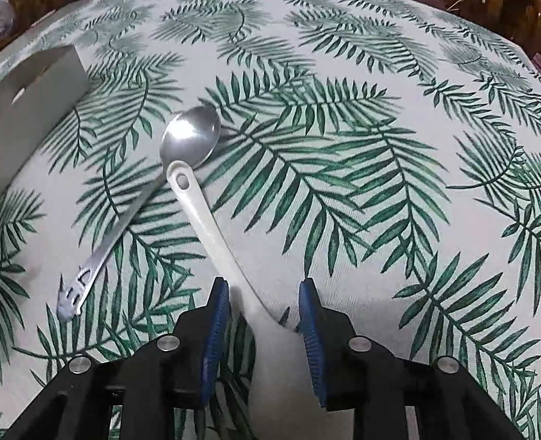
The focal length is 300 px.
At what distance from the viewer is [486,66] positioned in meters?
0.277

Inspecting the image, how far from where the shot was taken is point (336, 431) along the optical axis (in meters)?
0.104

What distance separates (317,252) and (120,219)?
11.8cm

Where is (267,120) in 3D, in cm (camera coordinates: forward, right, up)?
(20.7, -0.2, 7.2)

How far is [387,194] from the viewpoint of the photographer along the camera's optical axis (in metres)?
0.169

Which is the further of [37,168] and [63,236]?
[37,168]

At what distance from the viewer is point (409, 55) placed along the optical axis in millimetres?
269

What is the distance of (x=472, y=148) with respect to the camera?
190mm

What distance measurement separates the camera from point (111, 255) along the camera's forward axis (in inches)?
6.01

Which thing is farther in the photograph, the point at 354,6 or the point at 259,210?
the point at 354,6

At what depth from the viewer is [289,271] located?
146 mm

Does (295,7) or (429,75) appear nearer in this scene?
(429,75)

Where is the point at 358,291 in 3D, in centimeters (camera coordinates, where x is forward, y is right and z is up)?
(13.9, 4.4, -3.5)

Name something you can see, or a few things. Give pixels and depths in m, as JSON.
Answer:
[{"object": "white spoon", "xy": [212, 227], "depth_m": 0.160}]

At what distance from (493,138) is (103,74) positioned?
40.7 cm

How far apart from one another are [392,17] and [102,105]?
1.352 ft

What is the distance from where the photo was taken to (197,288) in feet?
0.467

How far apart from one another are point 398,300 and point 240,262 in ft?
0.275
